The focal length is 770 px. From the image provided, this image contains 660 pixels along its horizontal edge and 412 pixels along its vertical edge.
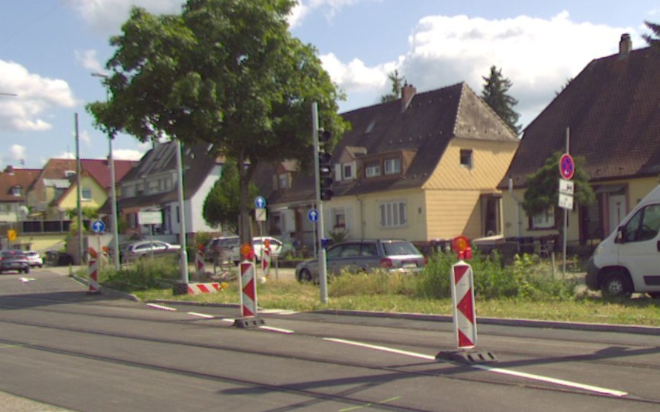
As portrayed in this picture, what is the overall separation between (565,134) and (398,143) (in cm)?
1292

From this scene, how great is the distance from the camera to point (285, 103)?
89.7 ft

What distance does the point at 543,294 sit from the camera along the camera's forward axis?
15682mm

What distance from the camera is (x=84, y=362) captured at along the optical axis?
1235 cm

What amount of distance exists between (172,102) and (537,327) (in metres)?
18.3

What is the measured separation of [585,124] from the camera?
34.0 m

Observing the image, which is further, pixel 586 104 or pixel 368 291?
pixel 586 104

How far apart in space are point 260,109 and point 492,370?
59.1 ft

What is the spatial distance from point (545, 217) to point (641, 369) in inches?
826

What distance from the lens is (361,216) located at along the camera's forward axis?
146 ft

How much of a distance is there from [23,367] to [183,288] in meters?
15.9

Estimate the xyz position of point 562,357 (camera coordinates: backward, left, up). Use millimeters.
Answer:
(-9697, -3029, -1928)

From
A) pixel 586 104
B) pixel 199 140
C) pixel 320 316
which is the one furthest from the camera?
pixel 586 104

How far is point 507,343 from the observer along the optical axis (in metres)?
11.4

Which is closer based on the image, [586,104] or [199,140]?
[199,140]

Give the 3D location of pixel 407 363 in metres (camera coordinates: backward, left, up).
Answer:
(-10.00, -1.02, -2.01)

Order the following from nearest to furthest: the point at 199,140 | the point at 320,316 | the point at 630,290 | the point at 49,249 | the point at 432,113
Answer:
the point at 630,290, the point at 320,316, the point at 199,140, the point at 432,113, the point at 49,249

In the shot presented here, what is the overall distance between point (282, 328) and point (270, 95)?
1309 centimetres

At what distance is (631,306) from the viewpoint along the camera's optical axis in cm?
1385

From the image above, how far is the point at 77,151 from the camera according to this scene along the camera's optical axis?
67.0 metres

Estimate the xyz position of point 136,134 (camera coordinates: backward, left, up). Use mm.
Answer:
(-28147, 6477, 2329)

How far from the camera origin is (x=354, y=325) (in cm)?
1497

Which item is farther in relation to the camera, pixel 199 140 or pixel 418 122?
pixel 418 122
